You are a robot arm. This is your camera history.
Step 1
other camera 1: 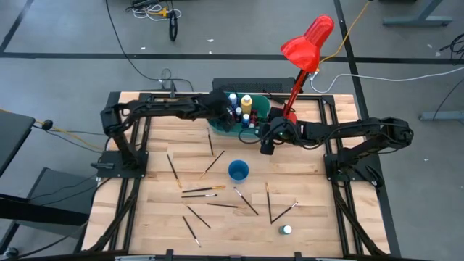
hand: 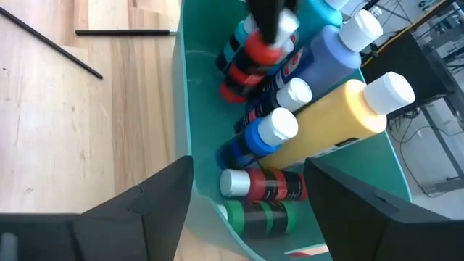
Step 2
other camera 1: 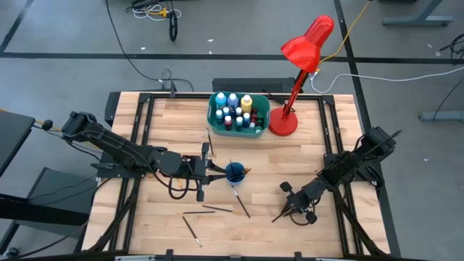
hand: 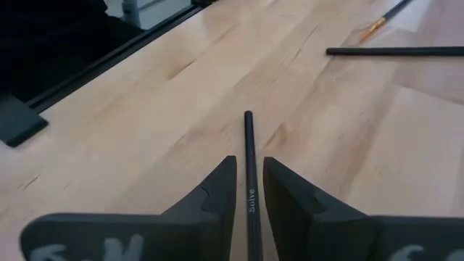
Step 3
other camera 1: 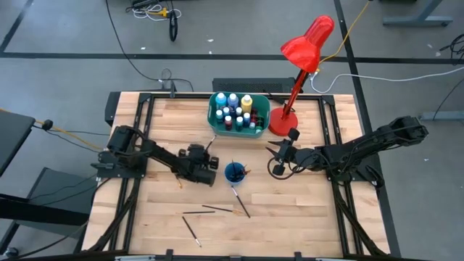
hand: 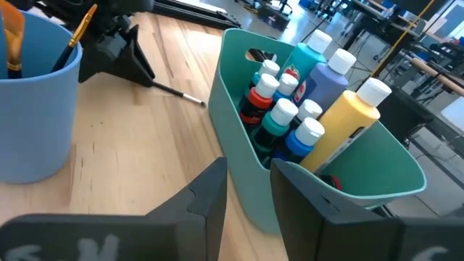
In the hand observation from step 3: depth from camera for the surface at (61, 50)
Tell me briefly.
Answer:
6.9 inches.
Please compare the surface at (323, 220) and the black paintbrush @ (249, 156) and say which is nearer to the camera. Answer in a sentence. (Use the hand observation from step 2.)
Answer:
The surface at (323, 220) is nearer.
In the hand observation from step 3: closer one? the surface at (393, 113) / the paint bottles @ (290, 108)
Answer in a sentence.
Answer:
That's the paint bottles @ (290, 108).
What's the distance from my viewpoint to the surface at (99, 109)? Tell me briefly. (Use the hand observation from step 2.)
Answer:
Estimated at 6.6 inches.
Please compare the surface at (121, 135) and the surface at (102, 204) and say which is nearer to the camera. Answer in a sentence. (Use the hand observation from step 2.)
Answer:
The surface at (102, 204) is closer.
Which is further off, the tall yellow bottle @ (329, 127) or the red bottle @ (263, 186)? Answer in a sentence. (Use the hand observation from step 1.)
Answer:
I'd go with the red bottle.
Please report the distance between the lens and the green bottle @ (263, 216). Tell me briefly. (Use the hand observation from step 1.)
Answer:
Estimated at 8.8 inches.
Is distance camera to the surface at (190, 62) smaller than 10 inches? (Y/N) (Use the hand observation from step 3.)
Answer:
N
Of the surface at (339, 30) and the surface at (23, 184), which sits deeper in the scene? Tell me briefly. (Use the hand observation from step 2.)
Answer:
Farther: the surface at (339, 30)
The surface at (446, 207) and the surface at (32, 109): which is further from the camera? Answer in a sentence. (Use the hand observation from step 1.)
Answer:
The surface at (446, 207) is further.
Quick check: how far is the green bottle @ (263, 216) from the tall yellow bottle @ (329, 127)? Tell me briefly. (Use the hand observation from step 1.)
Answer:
Just about 4.0 inches.
